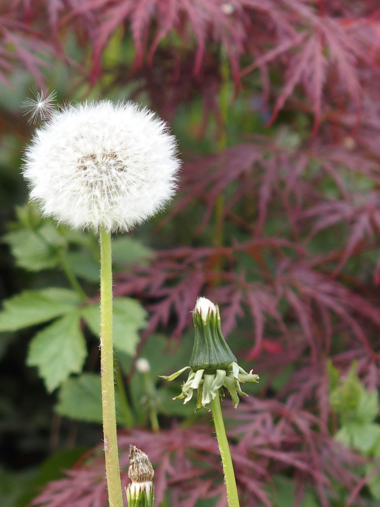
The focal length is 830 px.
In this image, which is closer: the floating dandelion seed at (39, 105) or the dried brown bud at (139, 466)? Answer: the dried brown bud
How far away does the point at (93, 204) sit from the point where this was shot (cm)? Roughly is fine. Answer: 22 cm
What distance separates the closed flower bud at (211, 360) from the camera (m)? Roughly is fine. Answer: 0.20 m
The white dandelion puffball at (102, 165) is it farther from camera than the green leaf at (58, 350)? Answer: no
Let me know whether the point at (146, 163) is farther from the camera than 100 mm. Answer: yes
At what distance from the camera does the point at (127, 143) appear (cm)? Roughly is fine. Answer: 22 cm
